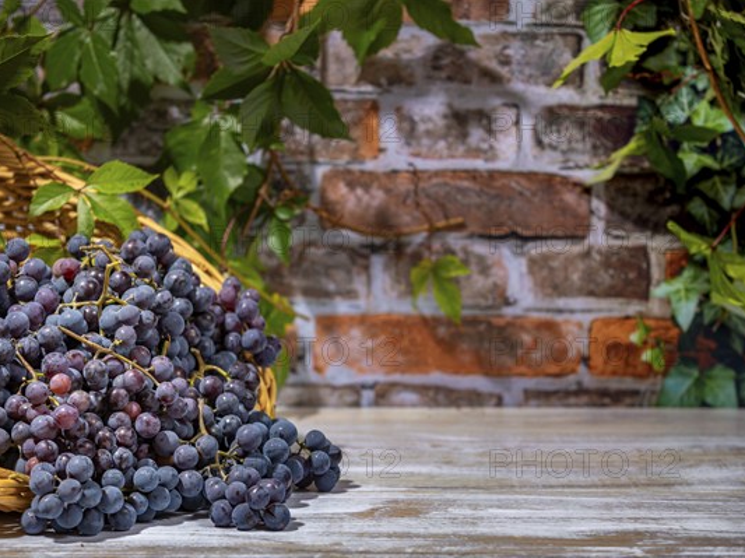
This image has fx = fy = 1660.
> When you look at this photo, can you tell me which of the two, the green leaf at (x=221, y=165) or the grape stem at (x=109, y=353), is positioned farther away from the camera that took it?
It would be the green leaf.
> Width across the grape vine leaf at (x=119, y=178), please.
Probably around 0.02 metres.
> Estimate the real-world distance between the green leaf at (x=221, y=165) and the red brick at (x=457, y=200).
Looks like 0.22 metres.
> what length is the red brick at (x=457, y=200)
About 0.23 metres.
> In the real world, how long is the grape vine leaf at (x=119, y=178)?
Somewhere around 0.05 metres.
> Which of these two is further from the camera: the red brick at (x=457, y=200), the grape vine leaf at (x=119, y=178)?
Farther: the red brick
